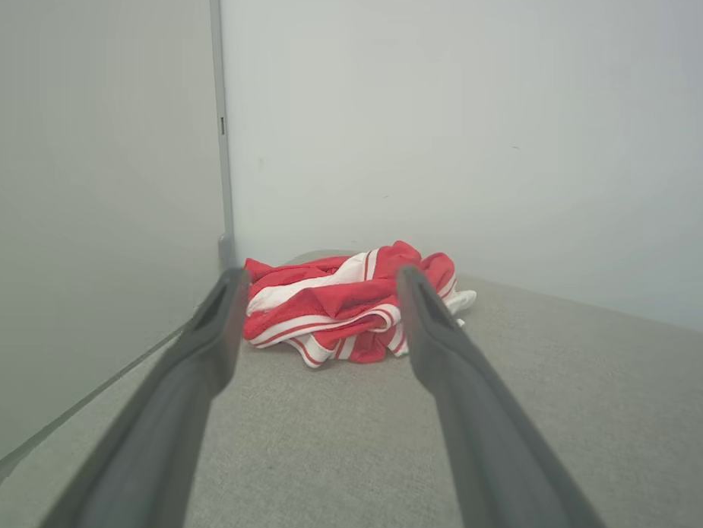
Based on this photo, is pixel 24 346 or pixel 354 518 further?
pixel 24 346

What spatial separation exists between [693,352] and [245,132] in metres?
0.837

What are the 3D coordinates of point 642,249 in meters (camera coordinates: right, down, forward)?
(0.462, -0.024, 0.600)

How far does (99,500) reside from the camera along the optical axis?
0.166 ft

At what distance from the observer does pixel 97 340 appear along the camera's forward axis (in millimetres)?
677

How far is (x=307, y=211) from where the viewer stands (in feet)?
2.770

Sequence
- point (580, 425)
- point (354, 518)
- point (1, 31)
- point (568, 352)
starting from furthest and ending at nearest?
point (1, 31) > point (568, 352) > point (580, 425) > point (354, 518)

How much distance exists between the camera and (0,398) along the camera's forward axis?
1.762 ft

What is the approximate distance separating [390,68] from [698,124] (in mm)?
467

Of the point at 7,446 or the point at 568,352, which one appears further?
the point at 7,446

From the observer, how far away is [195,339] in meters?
0.078

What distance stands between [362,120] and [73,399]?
75.1 centimetres

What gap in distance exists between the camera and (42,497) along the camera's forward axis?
9.21 inches

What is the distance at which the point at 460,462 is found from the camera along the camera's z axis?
0.217 feet

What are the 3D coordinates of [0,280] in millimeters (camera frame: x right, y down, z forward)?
(-503, 24, 499)

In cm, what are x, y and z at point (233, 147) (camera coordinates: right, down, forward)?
(-27.9, -27.5, 85.8)

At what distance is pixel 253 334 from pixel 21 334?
0.469m

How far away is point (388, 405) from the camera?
304 mm

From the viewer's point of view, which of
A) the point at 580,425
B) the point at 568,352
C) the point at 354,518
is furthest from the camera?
the point at 568,352

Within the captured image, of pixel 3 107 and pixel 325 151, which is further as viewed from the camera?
pixel 325 151

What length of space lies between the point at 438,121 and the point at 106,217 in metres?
0.606

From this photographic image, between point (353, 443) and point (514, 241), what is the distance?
0.525 m

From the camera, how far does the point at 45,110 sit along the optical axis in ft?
1.623
